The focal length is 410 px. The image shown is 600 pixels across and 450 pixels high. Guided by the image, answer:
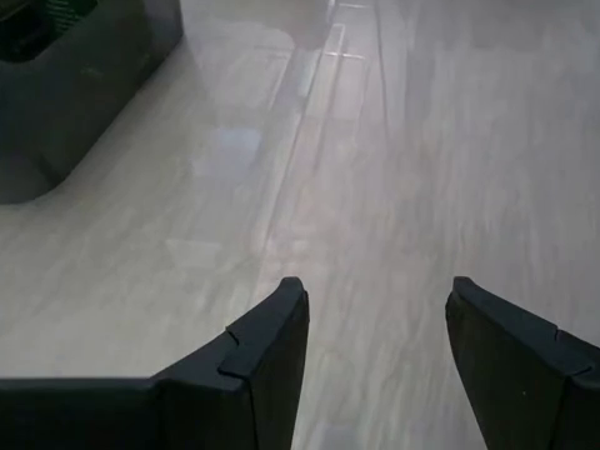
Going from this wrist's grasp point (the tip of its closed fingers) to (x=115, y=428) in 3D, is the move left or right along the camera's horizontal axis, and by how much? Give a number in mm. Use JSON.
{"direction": "left", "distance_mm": 37}

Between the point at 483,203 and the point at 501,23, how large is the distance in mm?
205

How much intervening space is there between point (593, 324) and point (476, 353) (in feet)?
0.39

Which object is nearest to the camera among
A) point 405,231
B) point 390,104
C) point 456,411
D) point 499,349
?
point 499,349

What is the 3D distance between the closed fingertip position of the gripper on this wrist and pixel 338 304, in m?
0.07

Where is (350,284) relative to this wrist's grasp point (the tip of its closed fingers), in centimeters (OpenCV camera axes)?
(0.3, 0.7, 7.4)

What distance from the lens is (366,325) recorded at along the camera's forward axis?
16.9 centimetres

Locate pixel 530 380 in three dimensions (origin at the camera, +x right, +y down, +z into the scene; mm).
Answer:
(38, 26, 63)

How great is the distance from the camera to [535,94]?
0.845 feet

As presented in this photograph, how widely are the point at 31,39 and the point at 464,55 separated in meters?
0.29

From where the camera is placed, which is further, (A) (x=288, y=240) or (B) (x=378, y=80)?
(B) (x=378, y=80)

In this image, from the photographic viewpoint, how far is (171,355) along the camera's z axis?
0.17 m

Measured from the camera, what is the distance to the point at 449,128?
0.24 meters

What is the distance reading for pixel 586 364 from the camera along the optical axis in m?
0.06

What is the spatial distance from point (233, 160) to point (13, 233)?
4.44 inches

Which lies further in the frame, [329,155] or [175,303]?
[329,155]

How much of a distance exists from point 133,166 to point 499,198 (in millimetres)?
201

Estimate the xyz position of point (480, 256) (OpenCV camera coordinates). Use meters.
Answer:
(0.086, 0.015, 0.186)

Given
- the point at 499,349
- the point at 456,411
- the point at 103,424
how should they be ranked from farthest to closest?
the point at 456,411 → the point at 499,349 → the point at 103,424

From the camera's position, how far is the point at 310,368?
0.526ft

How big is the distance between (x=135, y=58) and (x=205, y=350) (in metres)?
0.25

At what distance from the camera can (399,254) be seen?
0.19 metres

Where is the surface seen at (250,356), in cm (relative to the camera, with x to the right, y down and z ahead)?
(-0.8, 2.1, 6.6)

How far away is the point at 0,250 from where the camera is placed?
0.671ft

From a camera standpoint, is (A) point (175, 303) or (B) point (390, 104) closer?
(A) point (175, 303)

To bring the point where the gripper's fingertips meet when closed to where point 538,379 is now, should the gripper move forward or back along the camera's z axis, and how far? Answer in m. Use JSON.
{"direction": "back", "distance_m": 0.047}

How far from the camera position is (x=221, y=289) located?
18.5cm
